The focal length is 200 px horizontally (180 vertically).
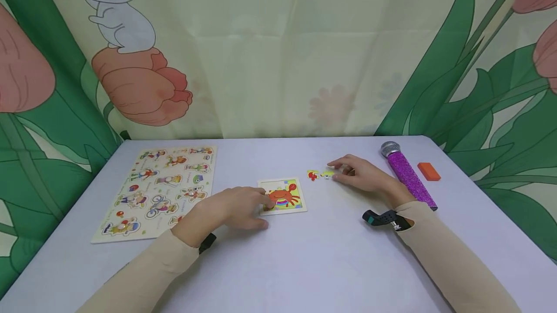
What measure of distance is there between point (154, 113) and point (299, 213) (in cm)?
51.5

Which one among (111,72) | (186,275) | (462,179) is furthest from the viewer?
(462,179)

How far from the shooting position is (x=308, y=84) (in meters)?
0.567

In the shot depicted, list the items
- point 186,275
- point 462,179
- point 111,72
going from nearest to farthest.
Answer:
point 186,275 → point 111,72 → point 462,179

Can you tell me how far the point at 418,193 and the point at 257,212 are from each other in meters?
0.380

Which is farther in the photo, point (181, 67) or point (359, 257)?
point (181, 67)

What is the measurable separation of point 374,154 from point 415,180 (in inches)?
5.44

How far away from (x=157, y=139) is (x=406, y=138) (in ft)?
2.694

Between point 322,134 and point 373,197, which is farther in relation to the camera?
point 322,134

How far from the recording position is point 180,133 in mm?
662

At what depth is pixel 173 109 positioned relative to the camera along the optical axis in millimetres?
600

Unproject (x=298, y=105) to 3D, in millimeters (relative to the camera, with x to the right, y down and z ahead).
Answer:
(69, -171, 611)

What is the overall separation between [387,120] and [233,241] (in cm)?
61.6

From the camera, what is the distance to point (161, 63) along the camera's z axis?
0.503 m

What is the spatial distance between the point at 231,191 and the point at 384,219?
31.3 centimetres

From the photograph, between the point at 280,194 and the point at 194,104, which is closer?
the point at 280,194

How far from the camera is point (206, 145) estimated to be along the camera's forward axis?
24.88 inches

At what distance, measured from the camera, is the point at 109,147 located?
0.583 metres

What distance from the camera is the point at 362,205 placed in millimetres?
479

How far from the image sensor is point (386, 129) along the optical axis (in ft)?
2.286

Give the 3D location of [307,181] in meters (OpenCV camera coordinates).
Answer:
(0.083, 0.071, 0.534)

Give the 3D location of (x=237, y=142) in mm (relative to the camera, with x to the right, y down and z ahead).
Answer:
(-119, -49, 640)

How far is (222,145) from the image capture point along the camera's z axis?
24.81 inches
